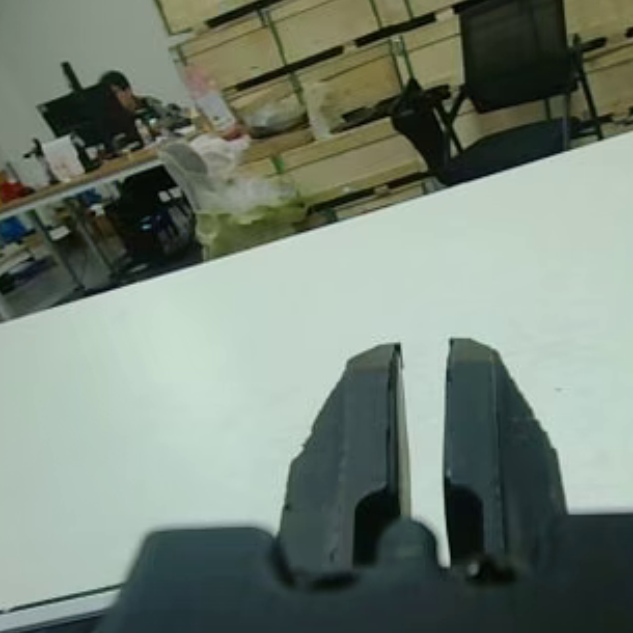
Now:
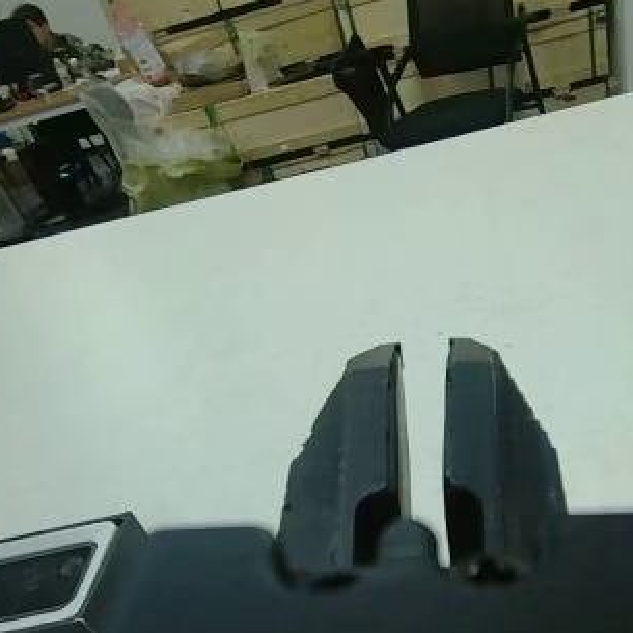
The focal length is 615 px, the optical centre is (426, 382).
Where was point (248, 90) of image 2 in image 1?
[311, 138]
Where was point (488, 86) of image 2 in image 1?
[544, 117]
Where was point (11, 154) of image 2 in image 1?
[99, 209]
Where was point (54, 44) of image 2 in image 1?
[136, 106]
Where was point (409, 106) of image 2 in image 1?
[466, 143]
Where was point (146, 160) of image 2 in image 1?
[218, 210]
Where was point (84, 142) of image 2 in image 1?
[163, 195]
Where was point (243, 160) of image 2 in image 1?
[308, 204]
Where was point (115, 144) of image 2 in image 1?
[190, 195]
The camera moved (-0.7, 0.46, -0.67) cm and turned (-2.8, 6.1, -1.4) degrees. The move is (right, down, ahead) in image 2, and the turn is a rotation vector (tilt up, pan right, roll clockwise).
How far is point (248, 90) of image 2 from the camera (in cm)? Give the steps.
Same point in image 1: (311, 138)
Lens distortion: small
Corrected for the turn = (311, 138) rotated by (2.8, -6.1, 1.4) degrees = (245, 92)
Shift in x = 245 - 248 = -3 px, too small to triangulate
Depth by eye ≈ 274.2 cm
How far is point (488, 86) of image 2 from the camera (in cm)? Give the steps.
Same point in image 1: (544, 117)
Lens distortion: small
Corrected for the turn = (544, 117) rotated by (2.8, -6.1, 1.4) degrees = (486, 87)
Shift in x = 486 - 488 = -2 px, too small to triangulate
Depth by eye ≈ 250.8 cm
